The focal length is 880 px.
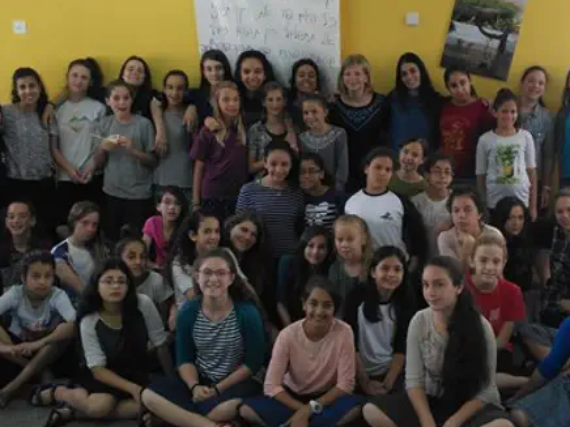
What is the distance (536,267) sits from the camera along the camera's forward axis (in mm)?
4161

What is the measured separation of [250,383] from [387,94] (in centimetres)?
207

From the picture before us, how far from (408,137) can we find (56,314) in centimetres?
202

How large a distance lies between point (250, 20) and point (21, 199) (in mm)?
1656

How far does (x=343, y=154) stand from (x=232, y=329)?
4.57 ft

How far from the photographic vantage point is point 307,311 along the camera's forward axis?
3387 millimetres

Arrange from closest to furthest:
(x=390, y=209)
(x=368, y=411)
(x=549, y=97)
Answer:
1. (x=368, y=411)
2. (x=390, y=209)
3. (x=549, y=97)

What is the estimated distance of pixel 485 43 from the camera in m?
5.02

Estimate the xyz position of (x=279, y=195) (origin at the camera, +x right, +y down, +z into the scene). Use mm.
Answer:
(-27, -89, 4320)

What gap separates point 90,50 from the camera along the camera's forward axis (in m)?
5.52

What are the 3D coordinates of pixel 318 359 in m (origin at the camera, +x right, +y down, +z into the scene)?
(0.13, 0.57, 3.41)

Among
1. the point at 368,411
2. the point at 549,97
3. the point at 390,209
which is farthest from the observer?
the point at 549,97

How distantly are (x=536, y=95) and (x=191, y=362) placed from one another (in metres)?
2.49

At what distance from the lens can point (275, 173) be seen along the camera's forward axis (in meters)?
4.29

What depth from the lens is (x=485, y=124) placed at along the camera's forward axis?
15.6 ft

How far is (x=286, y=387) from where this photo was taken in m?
3.47

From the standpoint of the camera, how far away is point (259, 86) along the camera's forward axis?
16.3 ft

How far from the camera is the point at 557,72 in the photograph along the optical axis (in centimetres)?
501

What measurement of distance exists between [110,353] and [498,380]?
1.63 m

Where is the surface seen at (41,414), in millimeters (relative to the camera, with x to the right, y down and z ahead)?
(-1029, 856, 3818)

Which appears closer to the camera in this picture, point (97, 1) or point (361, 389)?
point (361, 389)

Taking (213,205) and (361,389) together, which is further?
(213,205)
